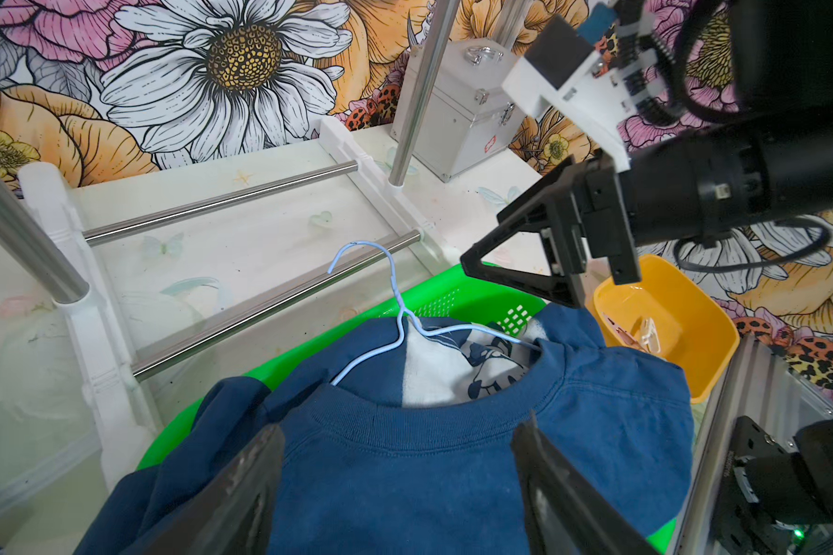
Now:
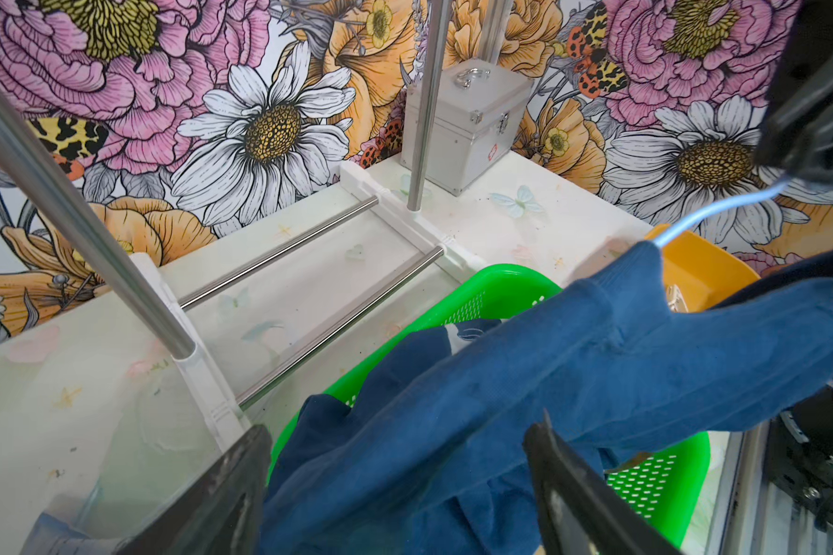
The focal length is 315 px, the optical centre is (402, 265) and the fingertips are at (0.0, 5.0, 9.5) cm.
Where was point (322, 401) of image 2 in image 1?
[242, 385]
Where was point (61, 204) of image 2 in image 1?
out of view
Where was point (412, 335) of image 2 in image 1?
[367, 324]
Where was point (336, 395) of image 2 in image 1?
[262, 379]
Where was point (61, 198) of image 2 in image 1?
out of view
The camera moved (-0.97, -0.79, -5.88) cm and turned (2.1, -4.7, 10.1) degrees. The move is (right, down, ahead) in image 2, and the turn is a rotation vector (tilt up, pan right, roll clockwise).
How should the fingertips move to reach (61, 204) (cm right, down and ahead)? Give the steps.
Same point in image 1: out of view, so can't triangulate
Estimated depth ~ 19.8 cm
Right of the camera ~ -21.5 cm
Down from the camera ~ -3.6 cm
Offset = (right, down, depth) - fingertips = (-21.5, -3.6, 19.8) - (0.0, 5.0, 9.5) = (-21.5, -8.6, 10.3) cm
Would the fingertips close on that exact spot? no
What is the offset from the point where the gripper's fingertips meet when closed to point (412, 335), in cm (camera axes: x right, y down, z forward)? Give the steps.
Same point in image 1: (367, 324)
Lens distortion: small
With the camera's turn undone = (367, 324) rotated by (-2.1, 4.7, -10.1) degrees = (405, 339)
Parallax in x = 405 - 412 = -7 px, too small to triangulate
Estimated depth ~ 29.0 cm
Right of the camera ~ 0.9 cm
Down from the camera ~ 6.0 cm
Offset = (right, down, depth) - fingertips = (0.9, 6.0, 29.0) - (0.0, 5.0, 9.5) = (0.9, 1.0, 19.5) cm
Would the fingertips close on that exact spot? no
